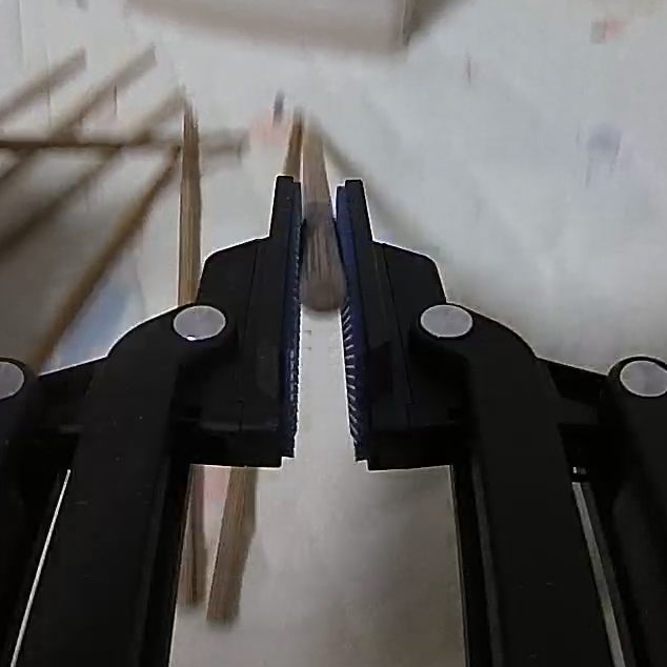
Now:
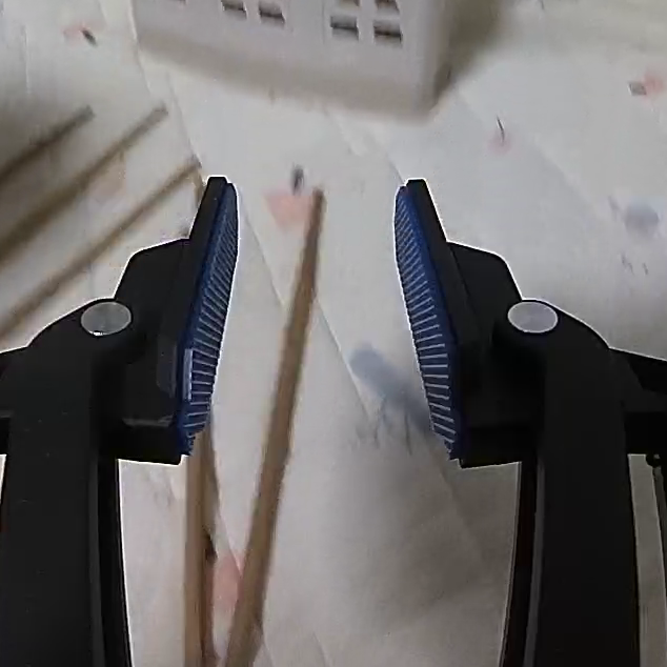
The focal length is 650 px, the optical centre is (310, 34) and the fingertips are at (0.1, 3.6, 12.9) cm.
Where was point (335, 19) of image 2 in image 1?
out of view
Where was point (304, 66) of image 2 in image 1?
[284, 12]
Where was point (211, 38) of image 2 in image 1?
out of view
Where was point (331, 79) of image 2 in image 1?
[309, 23]
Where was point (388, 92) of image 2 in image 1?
[362, 30]
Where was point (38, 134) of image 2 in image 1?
[34, 78]
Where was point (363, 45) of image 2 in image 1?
out of view
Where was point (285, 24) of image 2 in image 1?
out of view
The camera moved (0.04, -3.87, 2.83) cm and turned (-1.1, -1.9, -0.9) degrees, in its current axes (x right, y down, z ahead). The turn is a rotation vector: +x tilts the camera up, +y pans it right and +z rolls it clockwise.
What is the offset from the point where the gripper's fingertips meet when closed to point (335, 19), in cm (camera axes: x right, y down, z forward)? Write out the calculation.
Match in image 1: out of view, so can't triangulate
Depth ≈ 32.4 cm
Right of the camera = (x − centre x) × depth ÷ focal length = (335 − 310) × 32.4 ÷ 650 = 1.2 cm
Down from the camera = (y − centre y) × depth ÷ focal length = (19 − 34) × 32.4 ÷ 650 = -0.7 cm
From the fingertips = (right, down, depth) − fingertips = (1.2, -0.7, 32.4) − (0.1, 3.6, 12.9) = (1.1, -4.3, 19.5) cm
Between the fingers? no
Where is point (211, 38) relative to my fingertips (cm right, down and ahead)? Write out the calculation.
Match in image 1: out of view, so can't triangulate
Depth ≈ 36.5 cm
Right of the camera = (x − centre x) × depth ÷ focal length = (211 − 310) × 36.5 ÷ 650 = -5.6 cm
Down from the camera = (y − centre y) × depth ÷ focal length = (38 − 34) × 36.5 ÷ 650 = 0.2 cm
From the fingertips = (right, down, depth) − fingertips = (-5.6, 0.2, 36.5) − (0.1, 3.6, 12.9) = (-5.7, -3.4, 23.6) cm
Between the fingers? no
